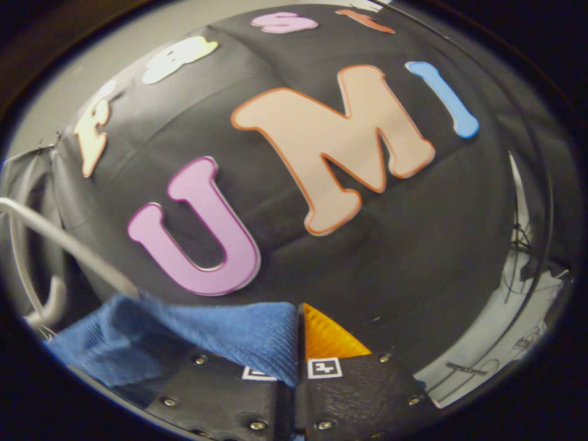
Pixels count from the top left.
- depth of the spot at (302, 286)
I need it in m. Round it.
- It's 0.38 m away.
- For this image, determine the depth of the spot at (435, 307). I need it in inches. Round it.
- Depth: 15 in.
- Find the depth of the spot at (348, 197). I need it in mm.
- Approximately 355 mm.
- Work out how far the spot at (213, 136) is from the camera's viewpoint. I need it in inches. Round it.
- 13 in or so.
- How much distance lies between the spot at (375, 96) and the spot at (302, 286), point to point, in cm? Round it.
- About 48 cm, straight-line.
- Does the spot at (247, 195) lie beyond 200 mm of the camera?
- yes
